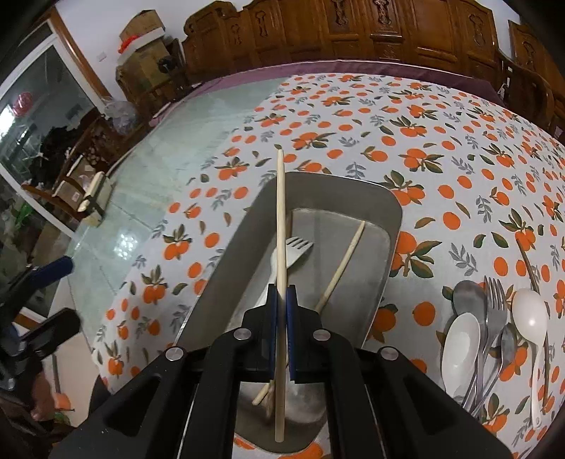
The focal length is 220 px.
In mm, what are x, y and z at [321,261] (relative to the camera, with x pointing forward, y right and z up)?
(197, 37, -21)

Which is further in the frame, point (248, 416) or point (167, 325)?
point (167, 325)

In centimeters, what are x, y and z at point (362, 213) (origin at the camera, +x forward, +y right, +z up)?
(19.5, 7.7, 2.3)

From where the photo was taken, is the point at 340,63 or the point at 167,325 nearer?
the point at 167,325

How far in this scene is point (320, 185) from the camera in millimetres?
194

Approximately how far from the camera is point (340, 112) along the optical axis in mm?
321

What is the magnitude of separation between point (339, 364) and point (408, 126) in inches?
13.41

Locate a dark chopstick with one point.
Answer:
(528,264)

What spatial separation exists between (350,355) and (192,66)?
6.599 ft

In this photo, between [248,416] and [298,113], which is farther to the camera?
[298,113]

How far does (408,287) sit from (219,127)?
476mm

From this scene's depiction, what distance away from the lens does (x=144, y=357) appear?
0.654ft

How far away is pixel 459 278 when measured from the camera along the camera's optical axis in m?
0.15

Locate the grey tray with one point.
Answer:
[393, 226]

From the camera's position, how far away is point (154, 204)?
36.1 cm

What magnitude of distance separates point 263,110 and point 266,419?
19.74 inches

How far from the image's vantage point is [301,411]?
0.14 m

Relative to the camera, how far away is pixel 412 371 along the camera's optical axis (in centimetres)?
5.3

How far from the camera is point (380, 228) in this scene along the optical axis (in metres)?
0.19
